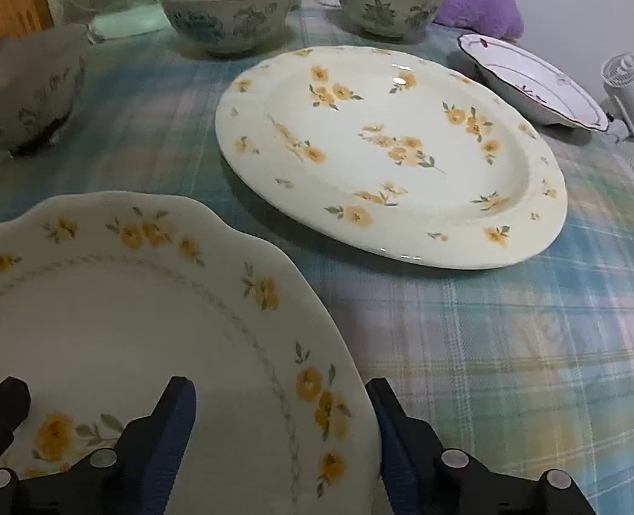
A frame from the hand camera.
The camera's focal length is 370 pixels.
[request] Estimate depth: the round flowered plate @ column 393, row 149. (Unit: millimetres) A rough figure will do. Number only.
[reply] 217
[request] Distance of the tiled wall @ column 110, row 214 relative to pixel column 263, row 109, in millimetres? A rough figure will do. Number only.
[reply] no tiled wall in view
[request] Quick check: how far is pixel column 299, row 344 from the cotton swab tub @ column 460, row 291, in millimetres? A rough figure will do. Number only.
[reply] not visible
